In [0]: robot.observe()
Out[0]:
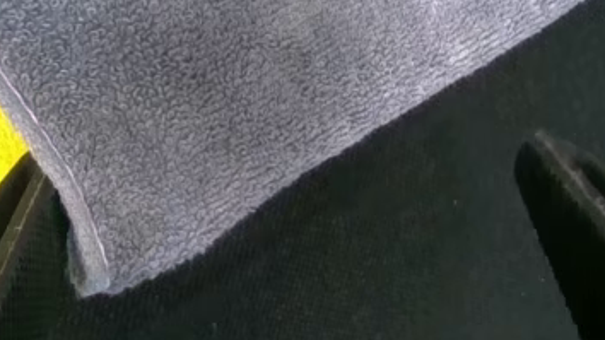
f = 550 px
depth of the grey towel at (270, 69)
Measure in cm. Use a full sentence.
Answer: The distance from the camera to the grey towel at (270, 69) comes out to 13.8 cm.
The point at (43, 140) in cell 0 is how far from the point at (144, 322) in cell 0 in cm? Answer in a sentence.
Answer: The real-world distance between the point at (144, 322) in cell 0 and the point at (43, 140) in cell 0 is approximately 6.0 cm.
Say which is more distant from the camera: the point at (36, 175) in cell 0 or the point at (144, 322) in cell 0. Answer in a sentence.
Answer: From the camera's viewpoint, the farther of the point at (36, 175) in cell 0 and the point at (144, 322) in cell 0 is the point at (144, 322) in cell 0.
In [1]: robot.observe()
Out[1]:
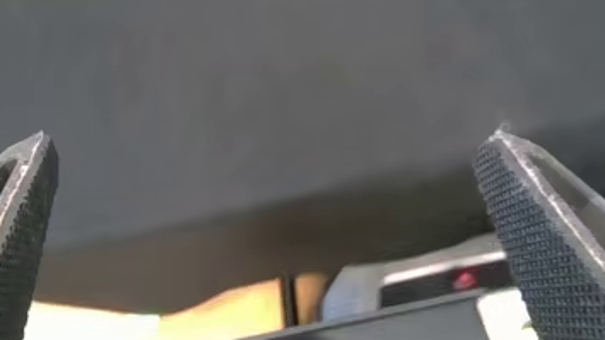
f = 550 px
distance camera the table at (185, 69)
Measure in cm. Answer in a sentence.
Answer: From the lens, the table at (185, 69) is about 47.2 cm away.
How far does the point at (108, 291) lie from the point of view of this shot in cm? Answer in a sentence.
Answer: The estimated depth of the point at (108, 291) from the camera is 44.2 cm.
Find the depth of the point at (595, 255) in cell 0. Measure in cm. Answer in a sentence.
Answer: Seen from the camera, the point at (595, 255) in cell 0 lies at a depth of 10.3 cm.
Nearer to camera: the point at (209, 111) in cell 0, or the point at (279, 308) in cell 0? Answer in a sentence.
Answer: Comparing the point at (209, 111) in cell 0 and the point at (279, 308) in cell 0, the smaller distance from the camera belongs to the point at (209, 111) in cell 0.
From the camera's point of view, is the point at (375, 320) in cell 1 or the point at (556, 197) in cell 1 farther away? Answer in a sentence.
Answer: As for the point at (556, 197) in cell 1 and the point at (375, 320) in cell 1, the farther away is the point at (375, 320) in cell 1.
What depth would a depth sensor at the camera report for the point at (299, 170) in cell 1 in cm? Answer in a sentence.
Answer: The estimated depth of the point at (299, 170) in cell 1 from the camera is 44.4 cm.
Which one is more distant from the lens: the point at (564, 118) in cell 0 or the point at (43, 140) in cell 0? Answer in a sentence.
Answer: When the point at (564, 118) in cell 0 and the point at (43, 140) in cell 0 are compared by camera distance, the farther is the point at (564, 118) in cell 0.
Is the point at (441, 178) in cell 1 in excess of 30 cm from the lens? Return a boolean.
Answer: True
